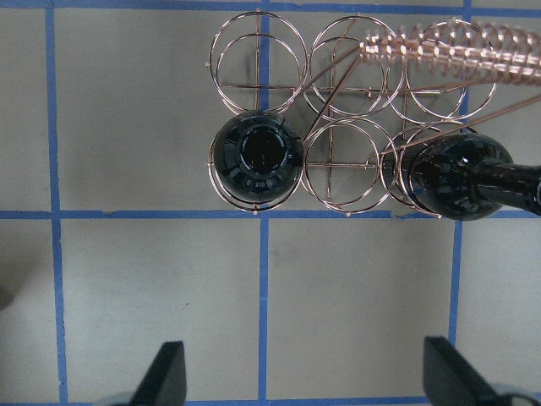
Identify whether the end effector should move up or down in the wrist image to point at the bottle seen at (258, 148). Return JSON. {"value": "up"}
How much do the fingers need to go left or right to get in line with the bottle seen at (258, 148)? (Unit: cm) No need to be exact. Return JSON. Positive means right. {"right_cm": -2}
